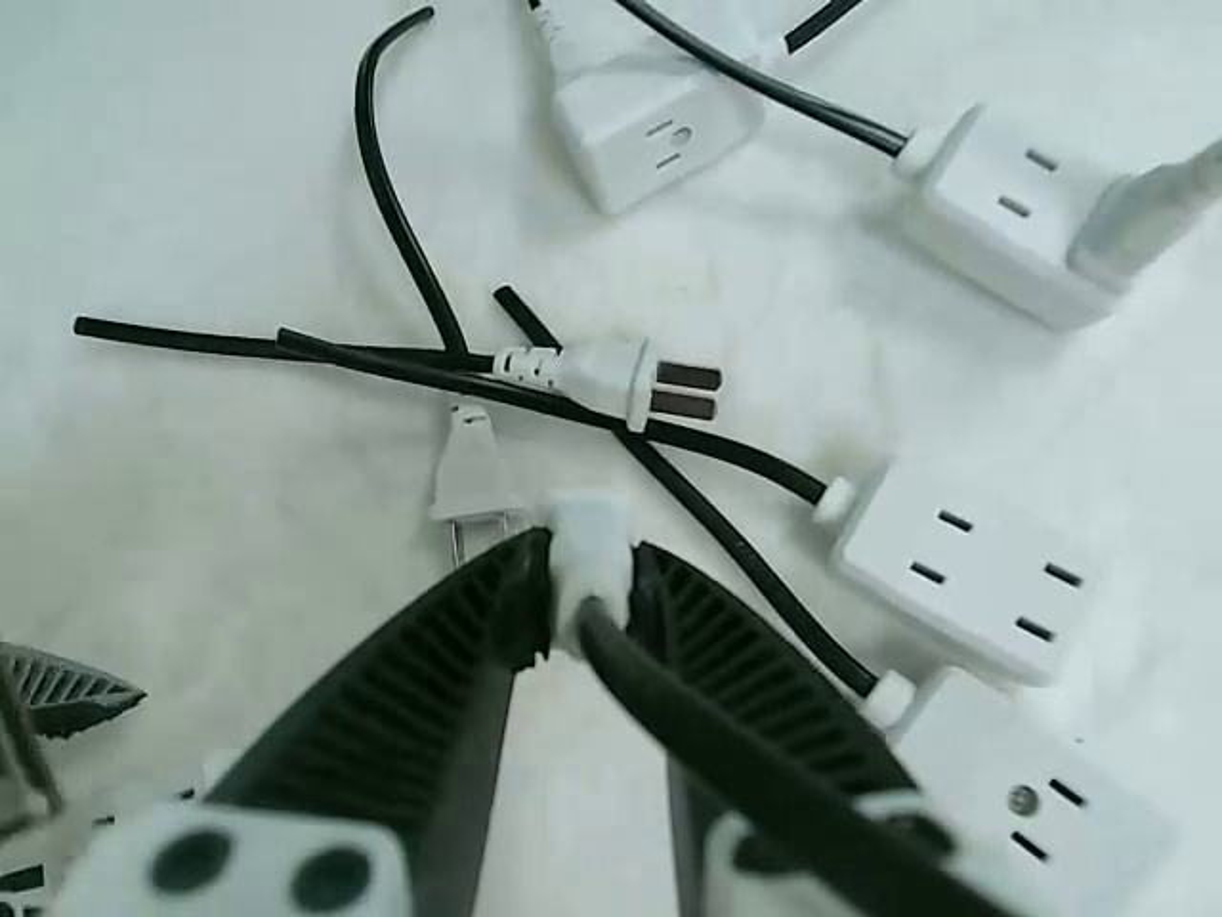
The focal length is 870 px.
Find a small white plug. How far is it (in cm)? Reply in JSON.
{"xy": [621, 381], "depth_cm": 19.8}
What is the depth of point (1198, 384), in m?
0.185
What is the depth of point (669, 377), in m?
0.202
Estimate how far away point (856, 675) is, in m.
0.178
